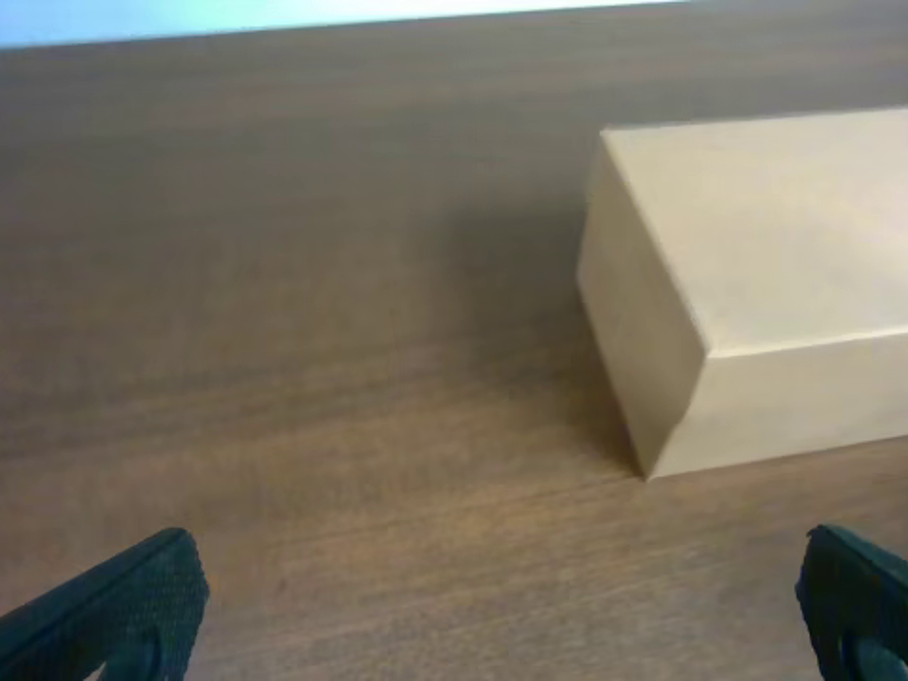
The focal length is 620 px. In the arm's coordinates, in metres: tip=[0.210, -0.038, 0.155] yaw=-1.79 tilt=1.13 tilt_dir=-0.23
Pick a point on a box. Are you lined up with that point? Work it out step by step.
Box: pixel (846, 275)
Where the gripper would land if lowered straight down: below the image
Gap right in the image: about 0.128 m
Gap up in the image: about 0.132 m
Image right, in the arm's axes = (cos(yaw), sin(yaw)) = (cos(-1.79), sin(-1.79)) = (-0.217, -0.976)
Image up, in the arm's axes = (-sin(yaw), cos(yaw)) = (0.976, -0.217)
Move = gap right * image right + gap up * image up = 0.128 * (-0.217, -0.976) + 0.132 * (0.976, -0.217) = (0.101, -0.154) m
New position = tip + move = (0.210, -0.038) + (0.101, -0.154) = (0.311, -0.192) m
Length of the move = sqrt(0.101^2 + (-0.154)^2) = 0.184 m
Lined up (within 0.02 m)? 0.184 >= 0.02, so no
